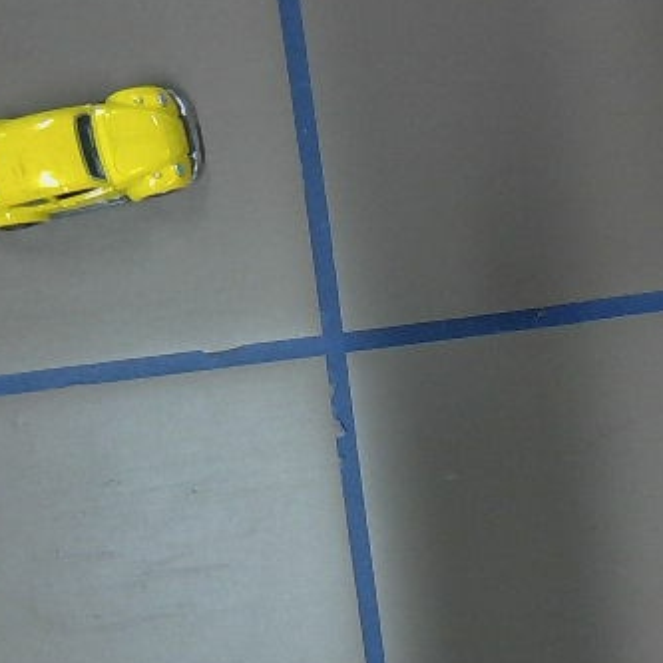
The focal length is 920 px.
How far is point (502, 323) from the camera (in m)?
0.451
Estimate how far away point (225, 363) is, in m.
0.451
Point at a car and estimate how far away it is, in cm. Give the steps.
Pixel: (22, 172)
Opposite edges: (62, 108), (86, 208)
Apparent size = √((86 − 62)² + (208 − 108)²) = 103 px
Actual size ≈ 4.4 cm
Depth = focal length × actual size / apparent size = 920 × 4.4 / 103 = 39.3 cm
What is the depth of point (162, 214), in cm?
44.0
